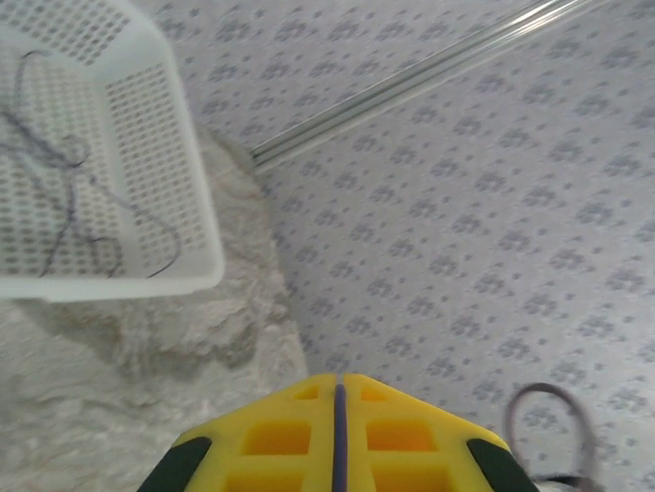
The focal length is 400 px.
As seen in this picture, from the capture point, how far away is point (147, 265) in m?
0.459

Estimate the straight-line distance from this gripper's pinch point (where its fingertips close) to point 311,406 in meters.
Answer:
0.020

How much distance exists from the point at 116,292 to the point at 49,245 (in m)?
0.124

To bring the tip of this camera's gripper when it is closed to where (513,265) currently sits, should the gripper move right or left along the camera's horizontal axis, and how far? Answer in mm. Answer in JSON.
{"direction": "right", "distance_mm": 314}

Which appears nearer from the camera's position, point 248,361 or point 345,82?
point 248,361

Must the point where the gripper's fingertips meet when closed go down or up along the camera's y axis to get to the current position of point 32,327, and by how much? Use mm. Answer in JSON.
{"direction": "down", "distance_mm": 36}

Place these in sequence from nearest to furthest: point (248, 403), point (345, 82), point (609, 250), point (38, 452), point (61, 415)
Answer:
point (38, 452), point (61, 415), point (248, 403), point (609, 250), point (345, 82)

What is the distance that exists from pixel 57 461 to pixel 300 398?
1.208ft

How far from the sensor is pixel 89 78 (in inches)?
19.59

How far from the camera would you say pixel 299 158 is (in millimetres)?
888

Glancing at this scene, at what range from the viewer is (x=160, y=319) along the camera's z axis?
48.0cm

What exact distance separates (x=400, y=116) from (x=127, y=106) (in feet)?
1.663

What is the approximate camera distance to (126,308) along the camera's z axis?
0.443 m

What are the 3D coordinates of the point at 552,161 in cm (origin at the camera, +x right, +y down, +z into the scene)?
(38.0, -14.7, 69.0)

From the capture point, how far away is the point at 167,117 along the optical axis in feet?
1.598

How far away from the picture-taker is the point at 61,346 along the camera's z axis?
0.366 meters

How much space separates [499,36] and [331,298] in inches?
23.08

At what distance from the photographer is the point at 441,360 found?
0.729m

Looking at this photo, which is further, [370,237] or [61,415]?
[370,237]

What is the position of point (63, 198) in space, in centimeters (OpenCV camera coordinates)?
(-27.7, -5.0, 41.0)

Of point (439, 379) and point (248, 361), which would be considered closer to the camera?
point (248, 361)

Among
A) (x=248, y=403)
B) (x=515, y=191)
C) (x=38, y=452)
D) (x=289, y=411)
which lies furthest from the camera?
(x=515, y=191)

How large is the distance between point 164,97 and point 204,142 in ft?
0.699

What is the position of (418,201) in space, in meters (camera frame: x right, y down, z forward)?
(0.165, -0.087, 0.776)

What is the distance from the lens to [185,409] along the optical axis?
46.6 centimetres

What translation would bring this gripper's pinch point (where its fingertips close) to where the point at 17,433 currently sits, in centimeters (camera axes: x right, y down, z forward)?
(-24.9, 11.2, 22.1)

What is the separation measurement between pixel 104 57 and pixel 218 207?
26.4 centimetres
